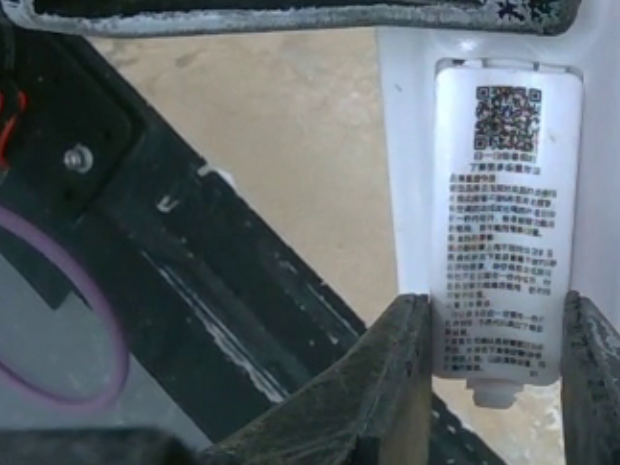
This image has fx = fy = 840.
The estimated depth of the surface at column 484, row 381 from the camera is 146 mm.
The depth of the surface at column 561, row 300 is 136 mm.
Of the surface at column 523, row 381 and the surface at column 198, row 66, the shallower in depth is the surface at column 523, row 381.
